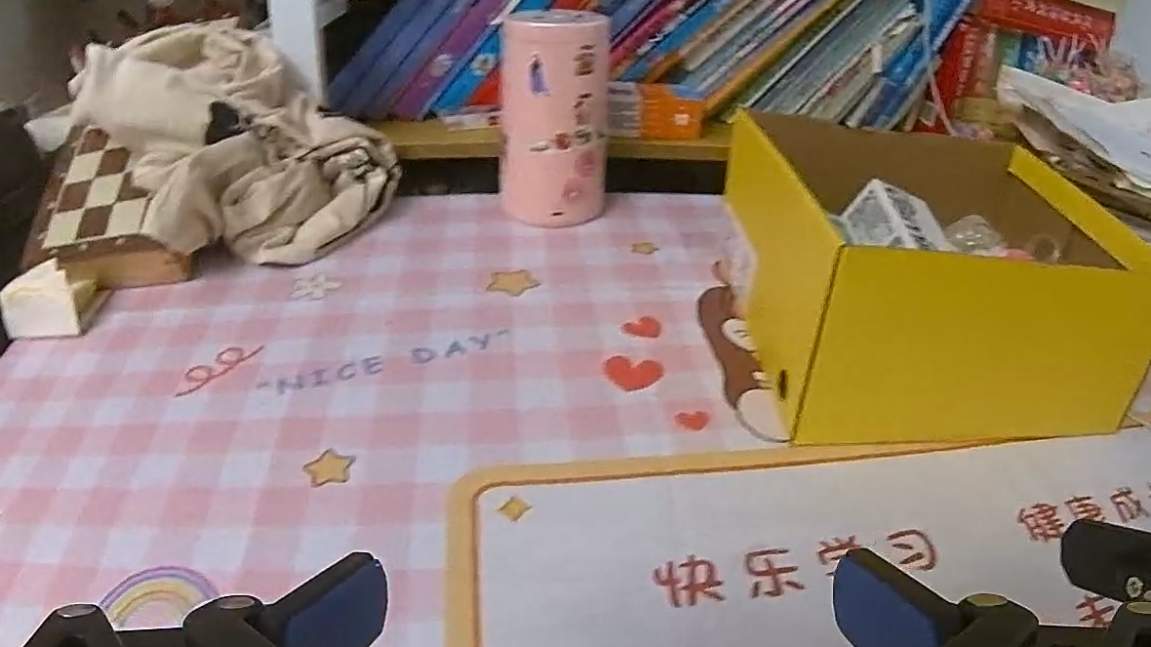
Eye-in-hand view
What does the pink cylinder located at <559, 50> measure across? 8.0cm.
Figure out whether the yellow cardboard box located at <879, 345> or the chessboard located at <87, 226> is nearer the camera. The yellow cardboard box.
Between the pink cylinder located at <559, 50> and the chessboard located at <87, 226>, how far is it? 38.2cm.
